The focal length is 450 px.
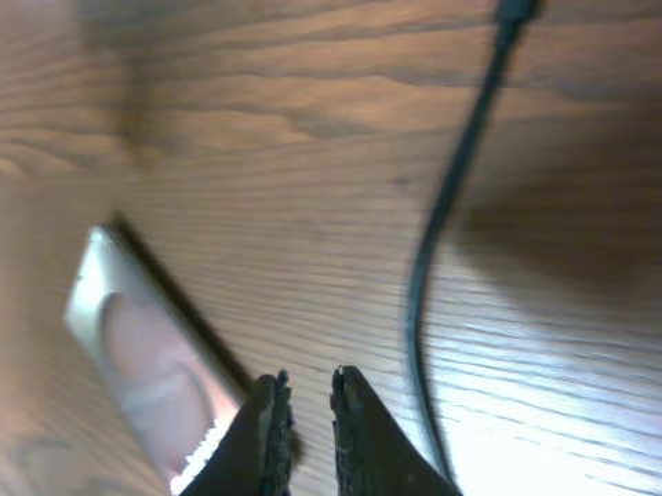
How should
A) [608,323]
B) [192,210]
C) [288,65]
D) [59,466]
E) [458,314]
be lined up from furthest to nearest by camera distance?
[59,466], [192,210], [288,65], [458,314], [608,323]

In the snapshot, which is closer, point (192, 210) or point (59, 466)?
point (192, 210)

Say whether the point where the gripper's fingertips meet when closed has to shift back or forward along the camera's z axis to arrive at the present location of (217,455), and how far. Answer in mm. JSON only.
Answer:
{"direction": "back", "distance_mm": 30}

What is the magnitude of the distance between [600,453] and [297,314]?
104 mm

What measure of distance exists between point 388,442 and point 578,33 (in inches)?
4.61

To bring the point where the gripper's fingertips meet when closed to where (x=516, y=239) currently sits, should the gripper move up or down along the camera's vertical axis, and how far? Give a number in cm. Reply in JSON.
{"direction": "up", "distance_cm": 3.7}

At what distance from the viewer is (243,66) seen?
18.6 cm

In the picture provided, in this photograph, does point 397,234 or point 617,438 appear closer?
point 617,438

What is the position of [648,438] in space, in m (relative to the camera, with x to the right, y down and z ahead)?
(0.080, 0.049, 0.120)

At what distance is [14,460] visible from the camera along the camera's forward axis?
1.069 ft

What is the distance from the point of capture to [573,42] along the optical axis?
0.406 ft

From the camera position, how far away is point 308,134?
0.561 ft

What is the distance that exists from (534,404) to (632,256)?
4.9 centimetres

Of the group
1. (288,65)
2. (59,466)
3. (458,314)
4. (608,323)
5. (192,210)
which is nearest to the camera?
(608,323)

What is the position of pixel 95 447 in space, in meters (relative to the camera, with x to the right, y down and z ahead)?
(-0.144, 0.122, 0.261)

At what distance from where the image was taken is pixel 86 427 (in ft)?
0.874

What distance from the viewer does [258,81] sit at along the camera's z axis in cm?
18.2

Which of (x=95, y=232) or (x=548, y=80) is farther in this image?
(x=95, y=232)

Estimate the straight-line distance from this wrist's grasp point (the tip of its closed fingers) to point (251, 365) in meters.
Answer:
0.102

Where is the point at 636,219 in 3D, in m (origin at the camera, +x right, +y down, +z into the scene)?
(0.077, -0.007, 0.119)

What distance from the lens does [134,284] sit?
22.0 cm

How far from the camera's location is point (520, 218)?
0.133 metres

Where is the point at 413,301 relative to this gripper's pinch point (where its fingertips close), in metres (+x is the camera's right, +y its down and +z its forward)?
(0.035, -0.017, 0.056)

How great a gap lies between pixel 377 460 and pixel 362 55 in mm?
135

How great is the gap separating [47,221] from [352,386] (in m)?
0.280

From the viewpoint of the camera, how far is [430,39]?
144 mm

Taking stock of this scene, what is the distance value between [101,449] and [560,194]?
0.907 ft
